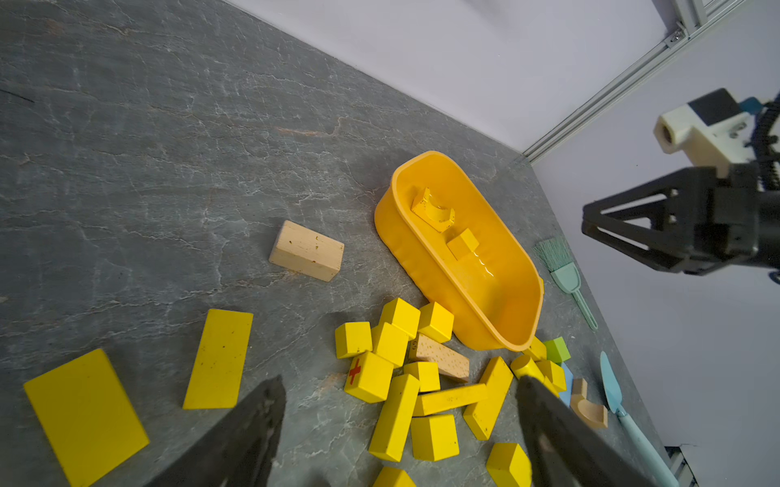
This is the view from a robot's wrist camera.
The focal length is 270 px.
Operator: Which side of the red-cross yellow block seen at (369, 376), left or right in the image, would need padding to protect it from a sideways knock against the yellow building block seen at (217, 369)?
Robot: left
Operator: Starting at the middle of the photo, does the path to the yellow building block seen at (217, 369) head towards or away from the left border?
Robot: towards
